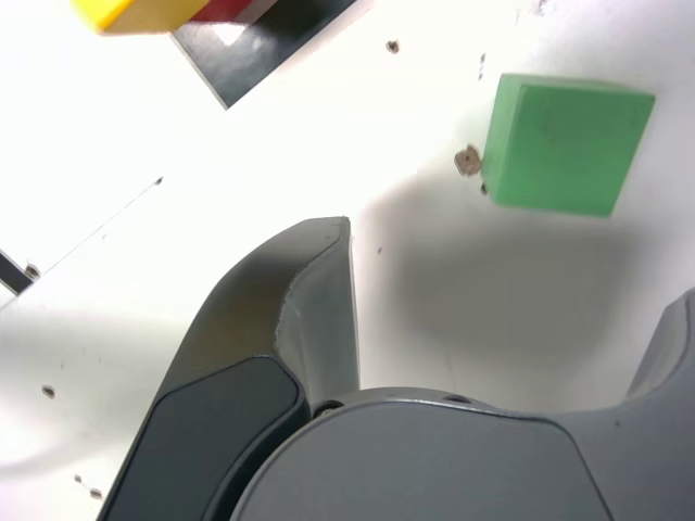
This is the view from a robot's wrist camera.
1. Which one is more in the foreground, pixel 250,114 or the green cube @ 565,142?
the green cube @ 565,142
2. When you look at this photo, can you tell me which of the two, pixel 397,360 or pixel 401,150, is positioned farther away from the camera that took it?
pixel 397,360
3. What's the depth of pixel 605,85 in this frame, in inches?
5.8 in
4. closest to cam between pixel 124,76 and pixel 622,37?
pixel 622,37
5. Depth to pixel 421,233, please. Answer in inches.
7.9 in
